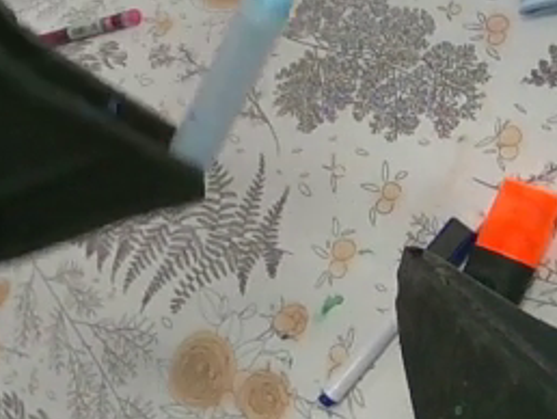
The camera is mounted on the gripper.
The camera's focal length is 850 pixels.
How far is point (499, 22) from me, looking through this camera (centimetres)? 41.7cm.
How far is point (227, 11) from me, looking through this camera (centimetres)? 51.2cm.
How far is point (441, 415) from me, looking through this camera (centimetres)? 12.7cm.
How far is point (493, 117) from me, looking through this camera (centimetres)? 40.4cm.
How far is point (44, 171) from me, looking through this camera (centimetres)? 26.1cm.
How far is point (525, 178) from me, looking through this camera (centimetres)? 38.8cm.
